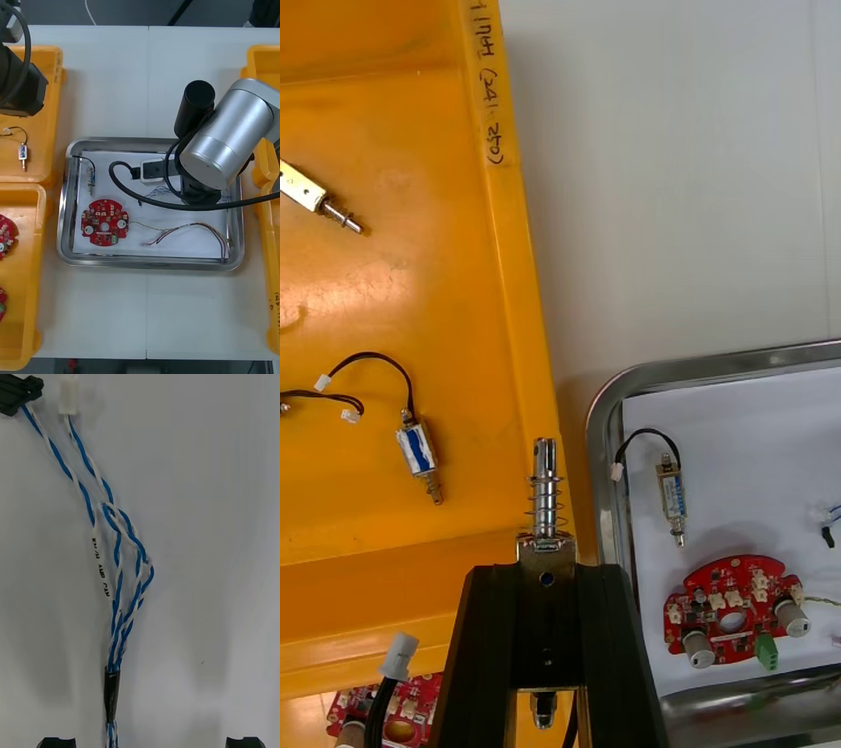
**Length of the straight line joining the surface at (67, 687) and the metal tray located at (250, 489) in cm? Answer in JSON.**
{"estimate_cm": 8.9}

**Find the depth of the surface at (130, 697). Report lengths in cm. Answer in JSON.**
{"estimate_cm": 11.5}

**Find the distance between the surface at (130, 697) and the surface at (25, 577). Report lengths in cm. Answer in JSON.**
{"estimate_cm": 5.6}

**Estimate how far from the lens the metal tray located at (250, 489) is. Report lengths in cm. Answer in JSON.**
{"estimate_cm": 9.7}

